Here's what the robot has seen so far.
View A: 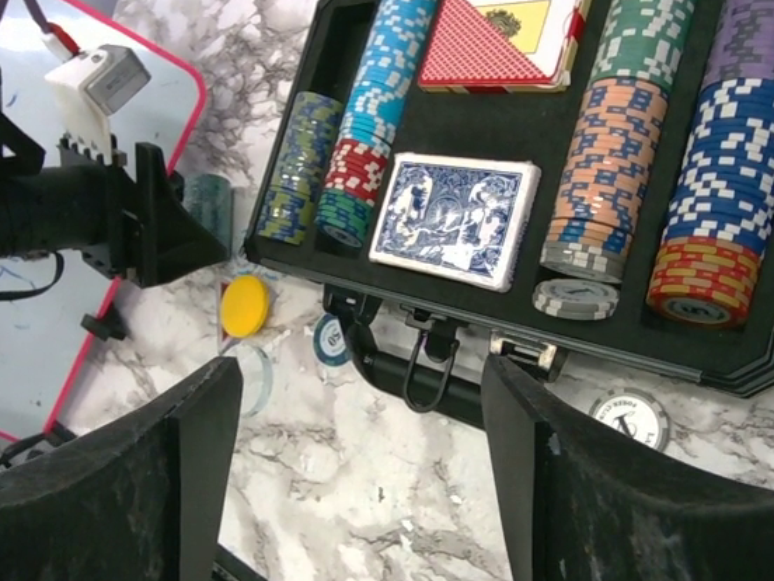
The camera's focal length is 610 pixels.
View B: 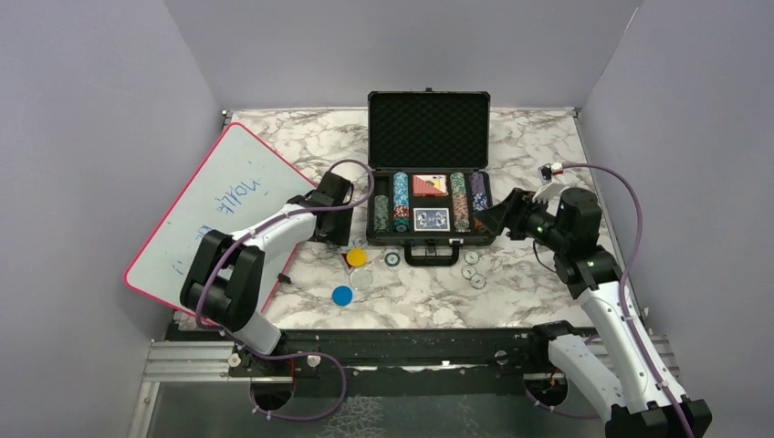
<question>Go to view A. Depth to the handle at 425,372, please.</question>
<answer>36.0 centimeters</answer>
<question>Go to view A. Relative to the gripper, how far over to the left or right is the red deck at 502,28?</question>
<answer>right: 7.0 centimeters</answer>
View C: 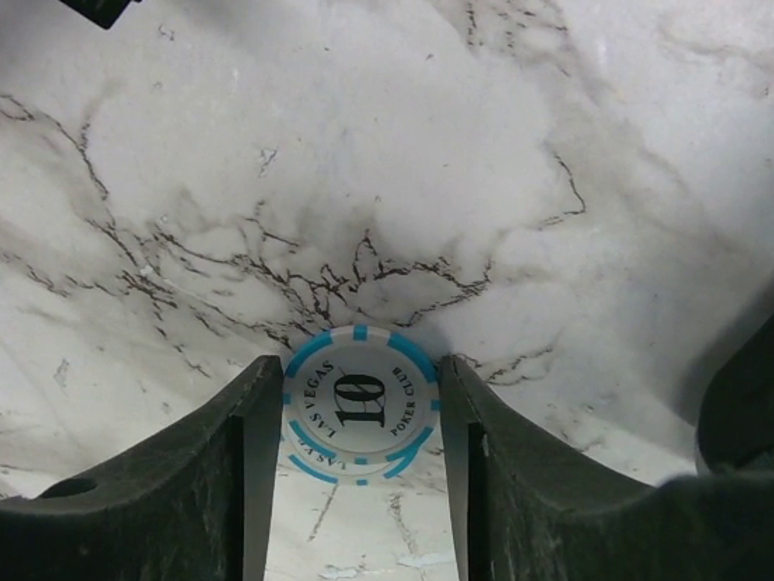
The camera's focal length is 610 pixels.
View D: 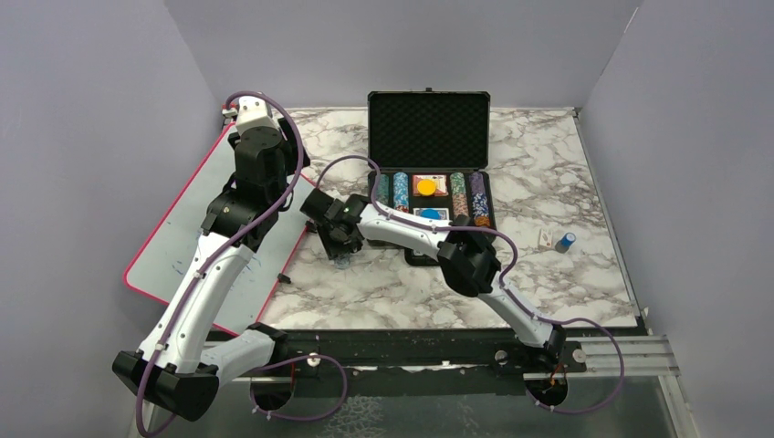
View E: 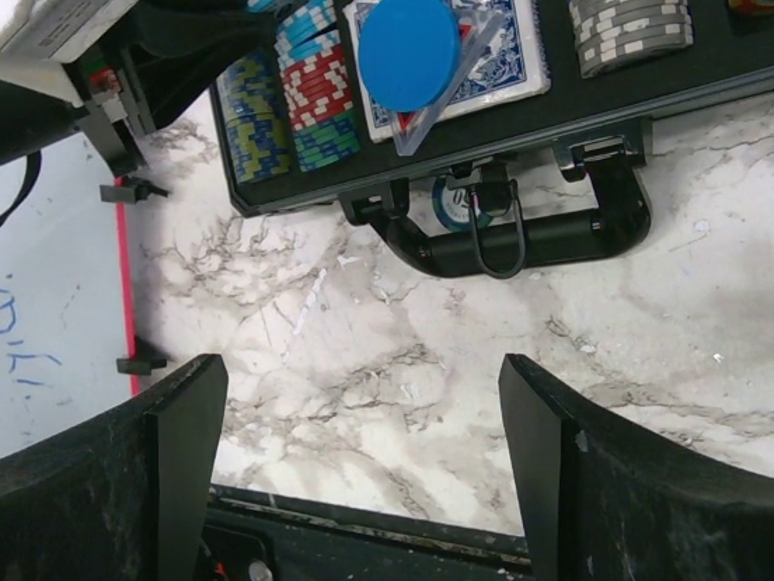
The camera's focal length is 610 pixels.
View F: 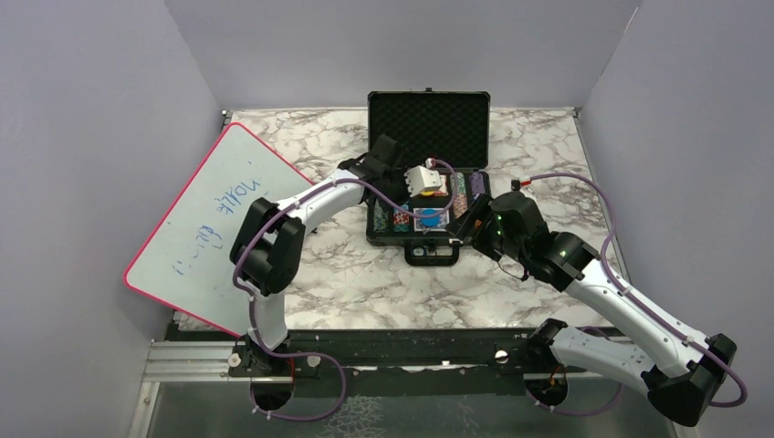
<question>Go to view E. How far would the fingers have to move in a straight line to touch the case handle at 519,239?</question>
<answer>16.4 centimeters</answer>
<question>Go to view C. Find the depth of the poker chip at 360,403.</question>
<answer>15.8 centimeters</answer>
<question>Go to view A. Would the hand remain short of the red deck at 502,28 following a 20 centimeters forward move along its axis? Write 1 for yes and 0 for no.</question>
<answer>1</answer>
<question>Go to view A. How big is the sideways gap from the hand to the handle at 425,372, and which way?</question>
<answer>right: 2.9 centimeters</answer>
